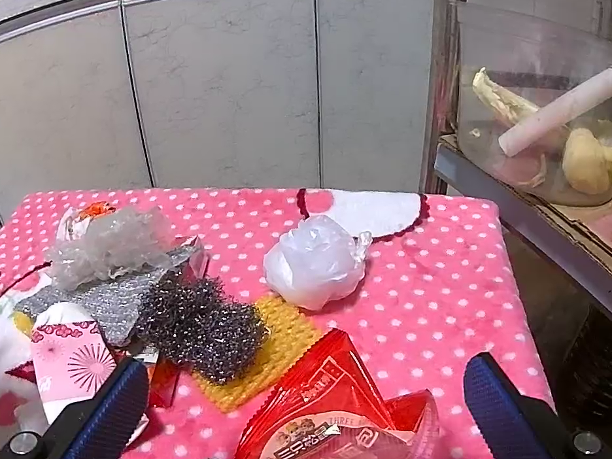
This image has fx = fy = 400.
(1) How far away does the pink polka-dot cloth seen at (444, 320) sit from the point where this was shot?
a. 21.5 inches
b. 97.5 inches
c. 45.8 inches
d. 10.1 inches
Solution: d
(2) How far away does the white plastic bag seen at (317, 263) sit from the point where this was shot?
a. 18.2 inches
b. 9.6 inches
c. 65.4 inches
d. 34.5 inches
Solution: b
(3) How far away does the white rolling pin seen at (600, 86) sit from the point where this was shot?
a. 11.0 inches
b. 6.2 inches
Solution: a
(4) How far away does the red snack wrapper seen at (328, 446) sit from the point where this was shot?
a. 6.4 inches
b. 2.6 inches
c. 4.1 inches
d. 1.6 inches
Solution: a
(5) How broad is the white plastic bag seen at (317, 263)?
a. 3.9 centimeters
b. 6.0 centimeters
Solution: b
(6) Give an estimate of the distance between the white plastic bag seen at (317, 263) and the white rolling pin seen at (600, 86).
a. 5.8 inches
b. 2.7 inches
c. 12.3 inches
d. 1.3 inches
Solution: c
